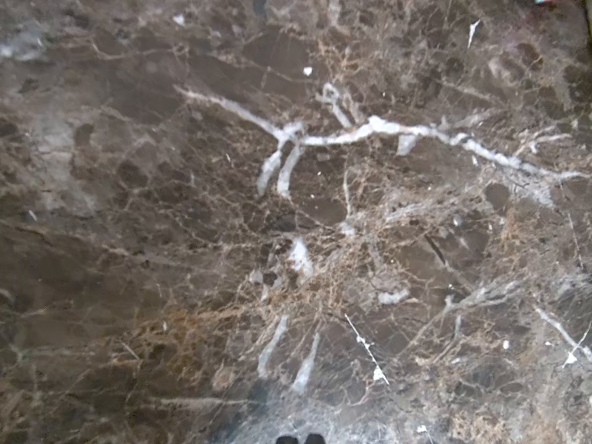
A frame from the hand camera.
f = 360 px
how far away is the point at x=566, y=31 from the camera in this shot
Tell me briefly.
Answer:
About 226mm from the camera.
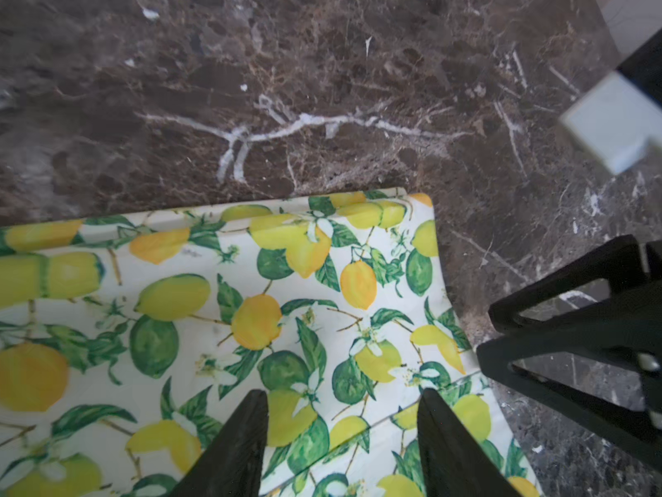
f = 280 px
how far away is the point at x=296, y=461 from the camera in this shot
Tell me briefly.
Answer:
About 125mm from the camera.
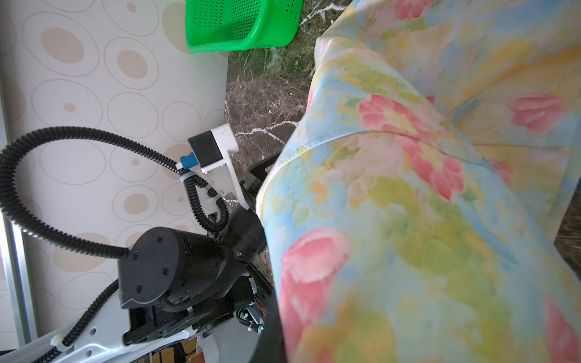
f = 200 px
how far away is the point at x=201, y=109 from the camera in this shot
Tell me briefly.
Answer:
About 618mm from the camera.
